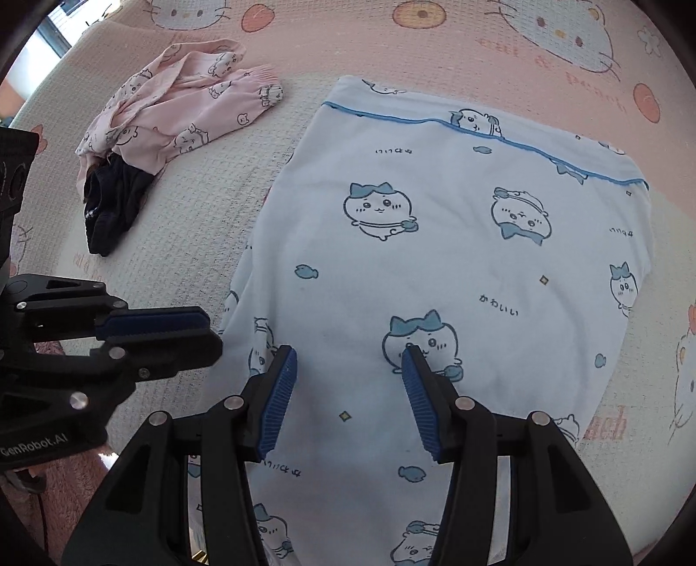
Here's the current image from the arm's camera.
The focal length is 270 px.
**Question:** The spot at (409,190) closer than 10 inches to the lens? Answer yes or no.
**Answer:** Yes.

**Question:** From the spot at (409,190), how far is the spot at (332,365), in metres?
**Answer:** About 0.111 metres.

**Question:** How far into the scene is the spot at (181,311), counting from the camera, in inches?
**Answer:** About 4.1 inches.

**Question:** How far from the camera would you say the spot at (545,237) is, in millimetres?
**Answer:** About 132 millimetres.

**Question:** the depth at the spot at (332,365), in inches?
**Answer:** About 5.1 inches.

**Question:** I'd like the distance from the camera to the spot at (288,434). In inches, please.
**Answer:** About 4.7 inches.

